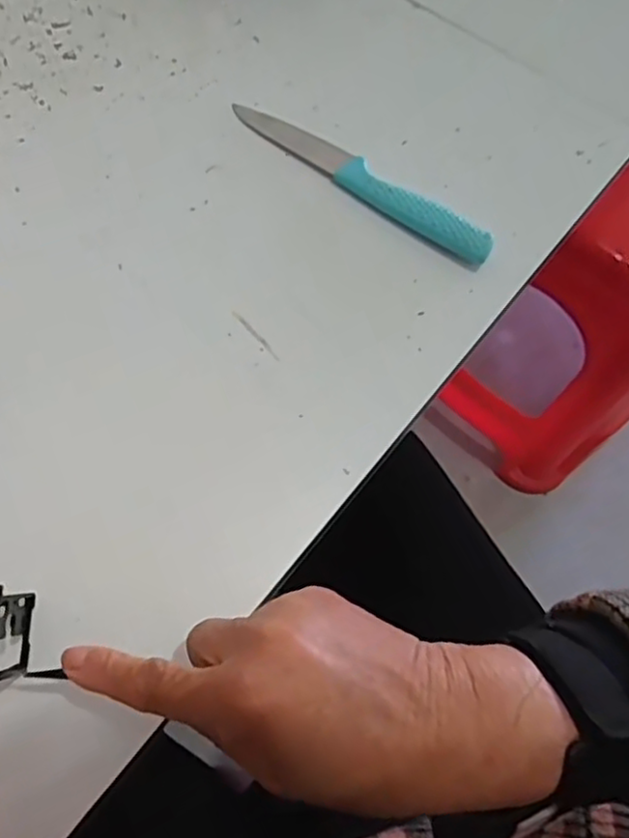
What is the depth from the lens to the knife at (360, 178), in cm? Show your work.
Edge pixels: (233, 104), (488, 255)
True span across the view ≈ 17.9 cm
Span in the image = √((488 - 233)² + (255 - 104)²) = 296 px
Focal length ≈ 680 px
Depth = focal length · true span / span in the image = 680 · 17.9 / 296 = 41.1 cm
